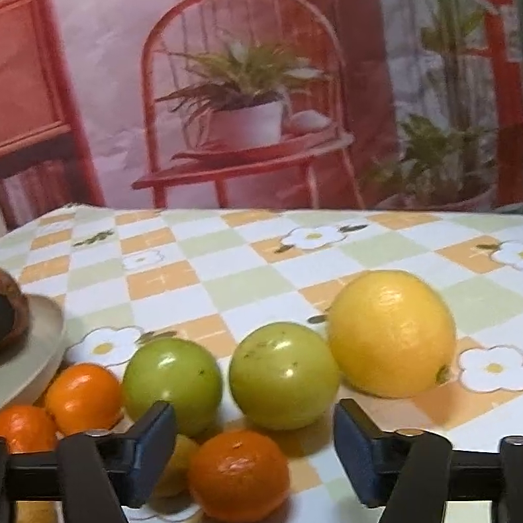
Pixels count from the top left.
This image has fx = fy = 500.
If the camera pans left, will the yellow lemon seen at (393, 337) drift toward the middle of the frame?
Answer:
no
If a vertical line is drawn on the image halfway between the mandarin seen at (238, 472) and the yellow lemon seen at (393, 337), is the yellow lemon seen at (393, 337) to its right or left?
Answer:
right
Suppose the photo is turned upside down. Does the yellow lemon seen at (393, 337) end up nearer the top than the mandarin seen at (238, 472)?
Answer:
no
